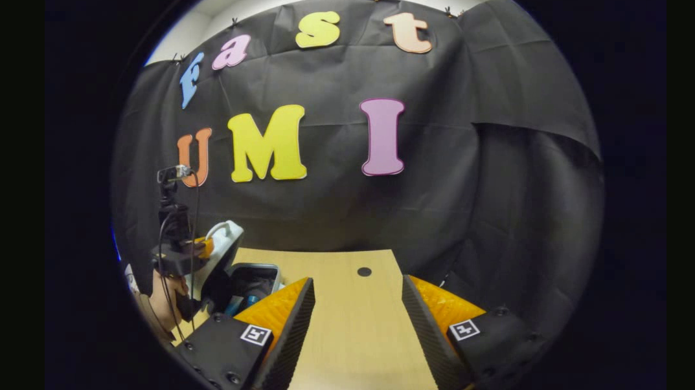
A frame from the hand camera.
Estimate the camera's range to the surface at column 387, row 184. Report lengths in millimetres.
~701 mm
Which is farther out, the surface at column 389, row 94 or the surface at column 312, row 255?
the surface at column 312, row 255
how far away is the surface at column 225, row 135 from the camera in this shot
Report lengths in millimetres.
~652 mm
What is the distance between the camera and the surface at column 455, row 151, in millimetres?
~667 mm
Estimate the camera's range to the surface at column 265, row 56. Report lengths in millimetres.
~532 mm
